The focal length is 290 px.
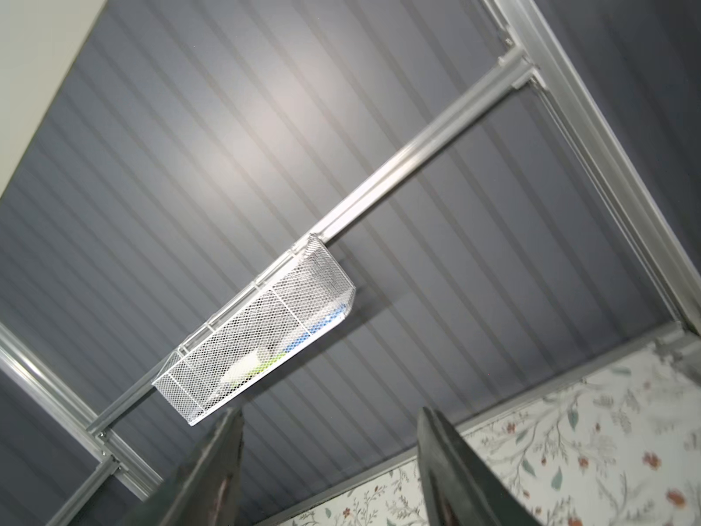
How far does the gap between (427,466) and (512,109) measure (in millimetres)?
492

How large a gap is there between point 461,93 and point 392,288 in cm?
31.1

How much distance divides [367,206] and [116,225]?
50.2cm

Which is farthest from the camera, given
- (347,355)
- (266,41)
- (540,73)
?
(347,355)

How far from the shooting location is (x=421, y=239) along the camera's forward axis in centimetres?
52.0

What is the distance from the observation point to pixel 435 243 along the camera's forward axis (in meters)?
0.52

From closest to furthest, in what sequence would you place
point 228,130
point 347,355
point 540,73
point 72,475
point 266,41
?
point 540,73, point 266,41, point 228,130, point 347,355, point 72,475

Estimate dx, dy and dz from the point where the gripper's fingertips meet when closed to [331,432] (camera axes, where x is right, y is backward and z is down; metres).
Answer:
(-0.042, -0.589, 0.316)

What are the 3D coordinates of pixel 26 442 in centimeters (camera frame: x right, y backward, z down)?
(-74.0, -63.7, 38.2)

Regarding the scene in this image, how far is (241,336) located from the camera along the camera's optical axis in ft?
1.68

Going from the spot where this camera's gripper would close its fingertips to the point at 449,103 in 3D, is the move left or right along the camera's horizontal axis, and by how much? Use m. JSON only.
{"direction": "right", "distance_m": 0.151}

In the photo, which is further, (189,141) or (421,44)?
(189,141)

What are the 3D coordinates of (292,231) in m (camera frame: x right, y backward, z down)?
(-0.106, -0.529, -0.054)

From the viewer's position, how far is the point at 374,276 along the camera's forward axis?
552mm

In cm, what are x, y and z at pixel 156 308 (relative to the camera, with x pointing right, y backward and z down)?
(-42.1, -61.7, 9.1)

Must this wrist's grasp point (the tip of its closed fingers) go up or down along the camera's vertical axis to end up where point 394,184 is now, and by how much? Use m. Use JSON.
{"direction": "up", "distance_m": 0.168}

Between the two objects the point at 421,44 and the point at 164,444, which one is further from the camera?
the point at 164,444

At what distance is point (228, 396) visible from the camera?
509mm

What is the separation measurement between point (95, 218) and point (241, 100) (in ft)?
1.27

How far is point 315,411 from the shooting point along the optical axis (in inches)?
26.42

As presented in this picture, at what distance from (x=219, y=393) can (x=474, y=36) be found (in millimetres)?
669

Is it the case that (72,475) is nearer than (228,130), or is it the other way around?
(228,130)

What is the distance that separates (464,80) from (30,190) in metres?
0.84

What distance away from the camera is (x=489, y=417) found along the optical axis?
1.878 ft

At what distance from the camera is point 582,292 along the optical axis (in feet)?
1.71

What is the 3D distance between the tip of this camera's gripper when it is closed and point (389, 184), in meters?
0.42

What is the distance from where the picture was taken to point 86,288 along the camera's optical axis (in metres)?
0.62
